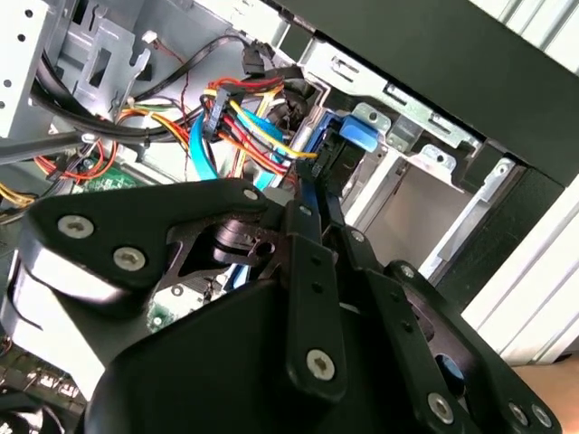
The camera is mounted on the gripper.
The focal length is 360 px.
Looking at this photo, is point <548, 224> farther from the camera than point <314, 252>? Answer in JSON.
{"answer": true}

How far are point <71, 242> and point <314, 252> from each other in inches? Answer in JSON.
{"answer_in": 2.2}

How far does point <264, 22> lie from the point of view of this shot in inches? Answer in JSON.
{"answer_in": 5.5}

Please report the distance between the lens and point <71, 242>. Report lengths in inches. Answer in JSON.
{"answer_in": 2.6}

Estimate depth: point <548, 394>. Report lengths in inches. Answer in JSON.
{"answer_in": 14.3}

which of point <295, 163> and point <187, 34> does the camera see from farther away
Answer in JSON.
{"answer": "point <187, 34>"}

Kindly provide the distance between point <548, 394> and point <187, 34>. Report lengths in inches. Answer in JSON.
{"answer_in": 19.3}

